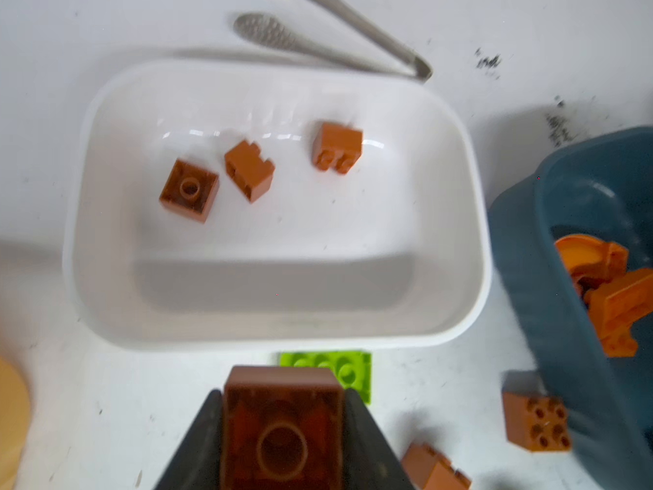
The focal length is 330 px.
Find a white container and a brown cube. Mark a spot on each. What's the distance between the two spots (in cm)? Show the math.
White container: pixel (352, 261), depth ≈ 25.3 cm
Brown cube: pixel (339, 141), depth ≈ 24.3 cm
Difference in the image plane ≈ 8.5 cm
Depth difference = 25.3 - 24.3 = 1.0 cm
Total distance = sqrt(difference in the image plane^2 + depth difference^2) = sqrt(8.5^2 + 1.0^2) = 8.6 cm
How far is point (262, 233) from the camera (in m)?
0.25
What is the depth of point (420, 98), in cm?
22.9
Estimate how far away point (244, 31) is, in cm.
28.6
